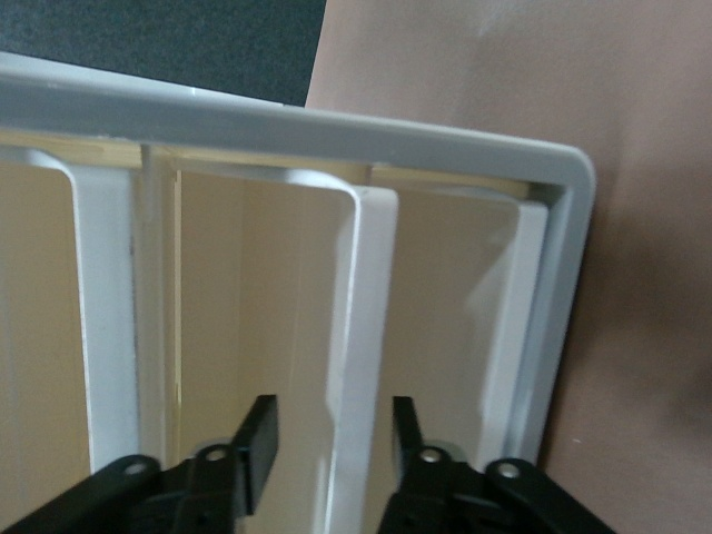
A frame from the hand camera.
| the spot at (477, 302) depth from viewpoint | 181mm |
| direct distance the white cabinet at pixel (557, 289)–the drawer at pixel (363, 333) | 79mm |
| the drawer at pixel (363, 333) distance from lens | 131mm |
